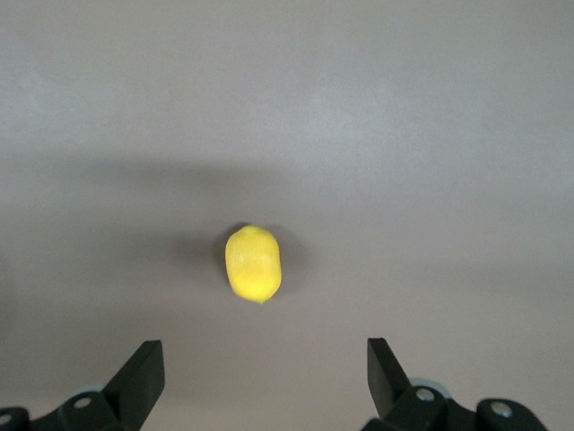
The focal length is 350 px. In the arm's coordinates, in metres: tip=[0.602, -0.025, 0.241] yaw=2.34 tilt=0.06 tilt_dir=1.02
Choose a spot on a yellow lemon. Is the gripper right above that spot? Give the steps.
Yellow lemon: pixel (252, 249)
Spot straight below the gripper: (273, 240)
Gap right in the image ≈ -0.021 m
Gap up in the image ≈ -0.005 m
Image right, in the arm's axes = (cos(yaw), sin(yaw)) = (cos(2.34), sin(2.34)) = (-0.696, 0.718)
Image up, in the arm's axes = (-sin(yaw), cos(yaw)) = (-0.718, -0.696)
Move = gap right * image right + gap up * image up = -0.021 * (-0.696, 0.718) + (-0.005) * (-0.718, -0.696) = (0.018, -0.012) m
New position = tip + move = (0.602, -0.025) + (0.018, -0.012) = (0.620, -0.037) m
Length of the move = sqrt(0.018^2 + (-0.012)^2) = 0.022 m
Lined up (within 0.02 m)? 0.022 >= 0.02, so no
